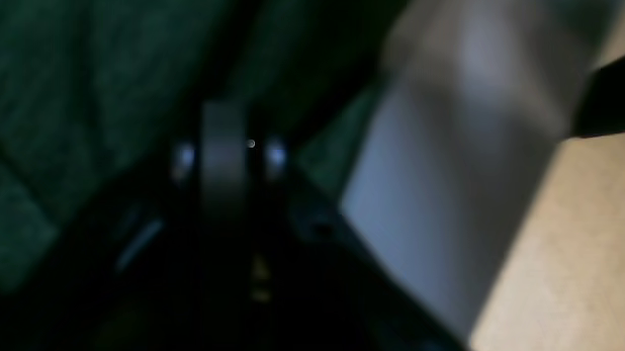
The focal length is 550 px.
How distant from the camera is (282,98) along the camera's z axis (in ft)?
0.457

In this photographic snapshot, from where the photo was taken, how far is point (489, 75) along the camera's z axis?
184 mm

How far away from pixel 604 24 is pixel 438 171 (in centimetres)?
8.6

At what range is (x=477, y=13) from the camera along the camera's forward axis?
0.601 feet

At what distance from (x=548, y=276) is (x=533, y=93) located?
1151mm

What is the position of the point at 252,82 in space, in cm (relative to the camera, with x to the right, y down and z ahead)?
(-1.5, -2.3, 13.8)

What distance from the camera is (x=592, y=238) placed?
51.17 inches

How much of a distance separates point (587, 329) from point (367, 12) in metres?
1.305

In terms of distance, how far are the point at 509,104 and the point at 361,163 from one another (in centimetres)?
5.7

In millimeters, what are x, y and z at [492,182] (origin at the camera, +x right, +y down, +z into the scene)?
(54, 2, 181)

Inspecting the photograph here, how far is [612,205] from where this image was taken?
1.334 meters

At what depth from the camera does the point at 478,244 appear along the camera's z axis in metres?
0.178

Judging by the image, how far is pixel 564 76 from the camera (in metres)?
0.198

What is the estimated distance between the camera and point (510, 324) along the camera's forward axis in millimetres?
1183

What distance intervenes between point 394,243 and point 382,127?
3.4cm

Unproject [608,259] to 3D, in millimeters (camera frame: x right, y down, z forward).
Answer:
(637, 187, 1317)

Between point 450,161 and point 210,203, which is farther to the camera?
point 450,161

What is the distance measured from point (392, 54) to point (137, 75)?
77mm

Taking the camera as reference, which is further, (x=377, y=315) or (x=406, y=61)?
(x=406, y=61)

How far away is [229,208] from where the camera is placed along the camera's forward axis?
94 millimetres
